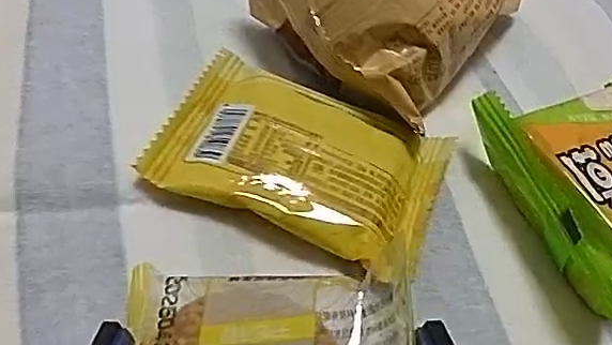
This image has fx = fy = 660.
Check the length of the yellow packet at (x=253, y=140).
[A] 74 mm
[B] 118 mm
A
